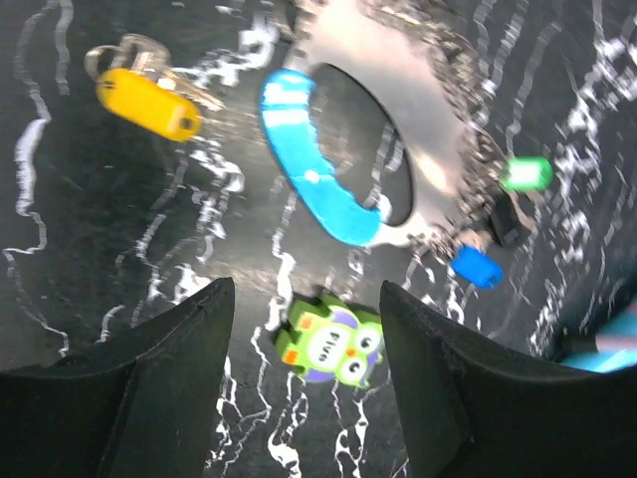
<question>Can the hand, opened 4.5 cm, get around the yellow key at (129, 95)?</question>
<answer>yes</answer>
